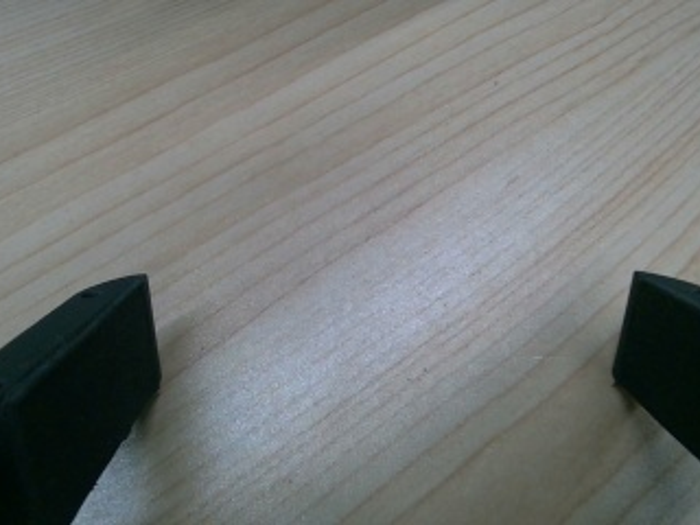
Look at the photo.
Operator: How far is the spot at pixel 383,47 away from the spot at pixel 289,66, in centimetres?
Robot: 4.0 centimetres
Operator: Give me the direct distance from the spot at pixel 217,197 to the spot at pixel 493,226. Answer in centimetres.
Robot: 9.2 centimetres
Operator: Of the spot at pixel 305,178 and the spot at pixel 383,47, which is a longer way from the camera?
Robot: the spot at pixel 383,47
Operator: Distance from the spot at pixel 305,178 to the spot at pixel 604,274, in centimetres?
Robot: 10.2 centimetres
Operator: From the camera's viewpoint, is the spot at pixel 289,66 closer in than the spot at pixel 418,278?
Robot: no
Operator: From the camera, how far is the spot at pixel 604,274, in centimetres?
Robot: 15.1 centimetres
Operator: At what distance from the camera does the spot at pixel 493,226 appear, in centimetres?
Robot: 15.8 centimetres
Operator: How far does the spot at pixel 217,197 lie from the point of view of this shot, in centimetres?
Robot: 16.0 centimetres
